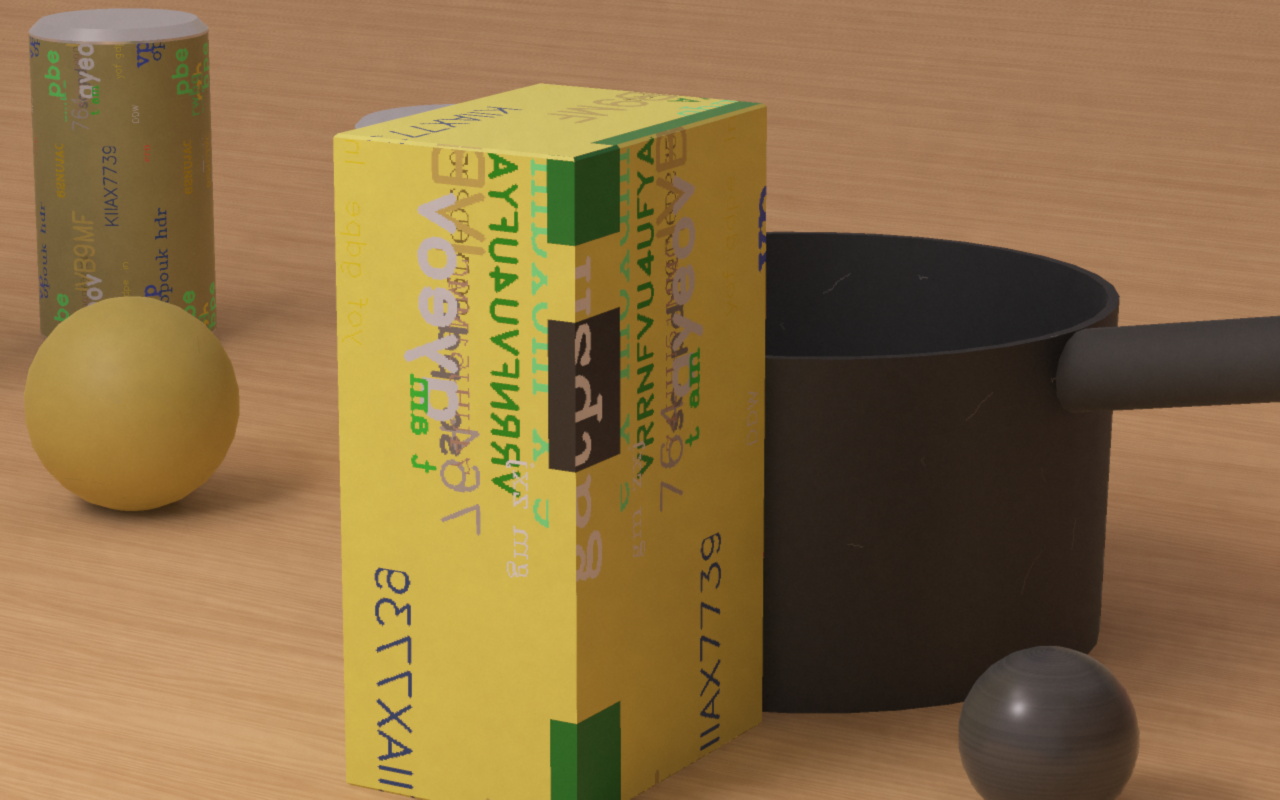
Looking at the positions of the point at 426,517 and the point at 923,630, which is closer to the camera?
the point at 426,517

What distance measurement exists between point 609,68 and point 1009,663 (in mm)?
1232

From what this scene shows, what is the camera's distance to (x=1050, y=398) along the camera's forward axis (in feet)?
3.10

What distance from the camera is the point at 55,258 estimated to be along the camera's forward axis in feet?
4.39

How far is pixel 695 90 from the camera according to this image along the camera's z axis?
1.97 metres

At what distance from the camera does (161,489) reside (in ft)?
3.65

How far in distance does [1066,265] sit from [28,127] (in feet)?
3.06

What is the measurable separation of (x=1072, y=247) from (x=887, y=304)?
1.583ft

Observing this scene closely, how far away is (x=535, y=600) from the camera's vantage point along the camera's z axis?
0.85m

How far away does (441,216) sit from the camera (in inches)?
33.02

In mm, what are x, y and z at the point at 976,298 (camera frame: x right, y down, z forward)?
(99, -30, 1063)

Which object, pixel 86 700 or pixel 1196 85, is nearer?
pixel 86 700

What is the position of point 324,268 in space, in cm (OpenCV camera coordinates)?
(-13.1, -5.5, 150.2)

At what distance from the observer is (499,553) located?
85.0cm

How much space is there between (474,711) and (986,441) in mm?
160

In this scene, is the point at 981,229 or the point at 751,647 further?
the point at 981,229

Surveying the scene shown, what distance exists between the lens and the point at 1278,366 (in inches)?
35.72
